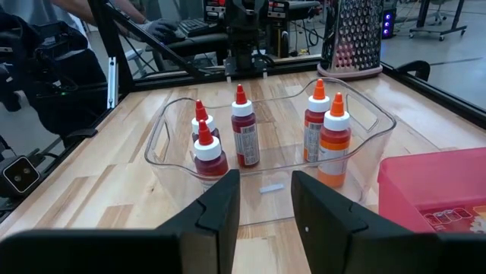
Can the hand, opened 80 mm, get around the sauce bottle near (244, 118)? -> yes
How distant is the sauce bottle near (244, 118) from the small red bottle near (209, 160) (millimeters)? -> 90 mm
